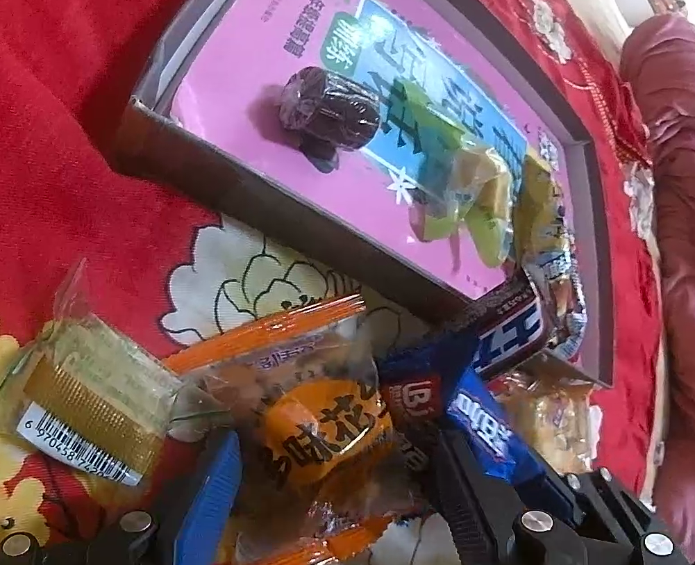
The estimated depth of the spot at pixel column 69, row 136 from the camera is 9 centimetres.
From the lens, the orange packet near column 323, row 435 is about 11 centimetres away.
The distance from the camera to the spot at pixel column 369, row 95 is 15 centimetres.
The camera sees the spot at pixel column 270, row 535 at a depth of 11 centimetres.
From where the picture was taken, the spot at pixel column 682, row 174 is about 60 centimetres away.
Looking through the camera, the spot at pixel column 427, row 28 is about 24 centimetres away.
